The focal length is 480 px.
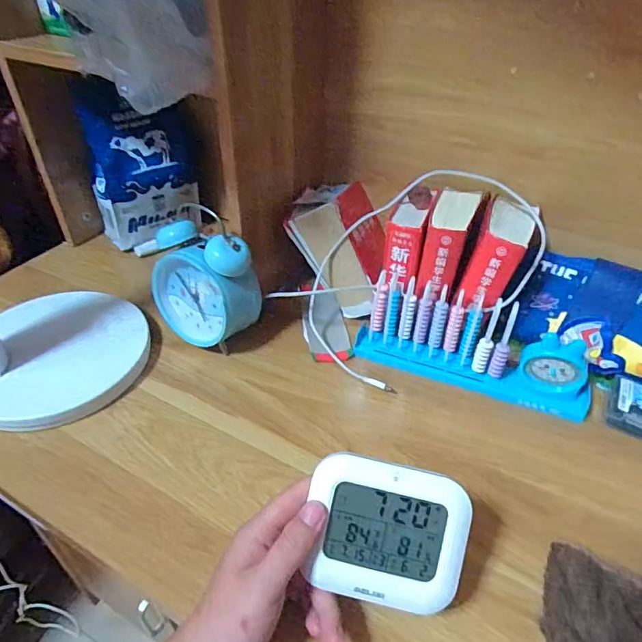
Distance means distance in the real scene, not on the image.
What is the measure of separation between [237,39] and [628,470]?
0.521 m

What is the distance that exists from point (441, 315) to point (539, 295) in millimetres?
118

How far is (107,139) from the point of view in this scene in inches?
25.04

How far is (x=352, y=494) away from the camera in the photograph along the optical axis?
0.318 m

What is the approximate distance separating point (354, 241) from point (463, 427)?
0.239 meters

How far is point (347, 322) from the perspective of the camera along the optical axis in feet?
1.957

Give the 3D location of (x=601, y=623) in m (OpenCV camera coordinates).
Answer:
(0.193, 0.208, 0.330)

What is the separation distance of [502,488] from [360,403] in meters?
0.153

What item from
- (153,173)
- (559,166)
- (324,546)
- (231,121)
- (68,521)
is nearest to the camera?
(324,546)

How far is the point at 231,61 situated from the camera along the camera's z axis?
42.1 cm

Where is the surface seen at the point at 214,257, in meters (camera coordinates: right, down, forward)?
(-0.106, -0.064, 0.480)

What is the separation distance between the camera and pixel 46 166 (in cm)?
65.4

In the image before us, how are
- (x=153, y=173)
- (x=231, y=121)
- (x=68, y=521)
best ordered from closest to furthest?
(x=68, y=521) → (x=231, y=121) → (x=153, y=173)

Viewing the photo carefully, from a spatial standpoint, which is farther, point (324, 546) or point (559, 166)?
point (559, 166)

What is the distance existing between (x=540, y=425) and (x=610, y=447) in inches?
2.49

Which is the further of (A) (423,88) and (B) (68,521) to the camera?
(A) (423,88)

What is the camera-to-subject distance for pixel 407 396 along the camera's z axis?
1.654ft

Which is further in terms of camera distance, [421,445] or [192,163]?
[192,163]

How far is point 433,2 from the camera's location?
0.474 meters

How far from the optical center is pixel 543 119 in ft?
1.581

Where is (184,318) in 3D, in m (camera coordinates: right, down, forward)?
(-0.156, -0.003, 0.546)

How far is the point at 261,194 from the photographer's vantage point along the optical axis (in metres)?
0.530

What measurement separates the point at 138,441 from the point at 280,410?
13.7cm
